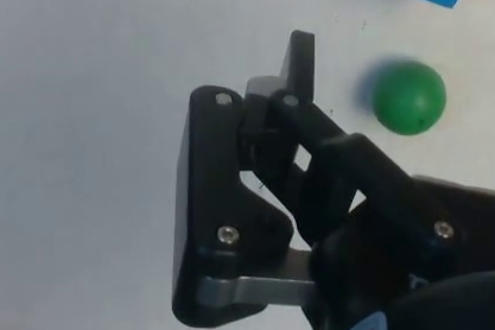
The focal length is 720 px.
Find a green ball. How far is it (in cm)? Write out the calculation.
Position in the image: (408, 91)
Opposite edges: (373, 98), (445, 98)
Size in pixels = 445 - 373 = 72 px
Physical size ≈ 4.2 cm
Distance = focal length × physical size / size in pixels = 720 × 4.2 / 72 = 42.0 cm
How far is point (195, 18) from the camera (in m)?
0.41
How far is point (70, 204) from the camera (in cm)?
49.3
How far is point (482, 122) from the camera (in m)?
0.47
